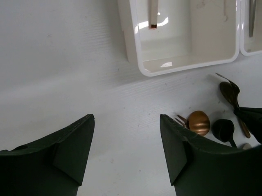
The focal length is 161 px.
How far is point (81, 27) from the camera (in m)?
0.243
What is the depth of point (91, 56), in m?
0.255
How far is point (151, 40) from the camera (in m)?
0.270
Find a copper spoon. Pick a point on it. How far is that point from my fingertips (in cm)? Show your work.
Where the fingertips would meet: pixel (126, 117), depth ≈ 14.9 cm
Copper spoon: pixel (199, 122), depth ≈ 32.3 cm
Forward = object depth − fingertip depth = 32.3 − 14.9 = 17.4 cm
Right of the fingertips ≈ 14.2 cm
Down from the fingertips ≈ 2.8 cm
Distance = √(forward² + right² + down²) = √(17.4² + 14.2² + 2.8²) = 22.6 cm
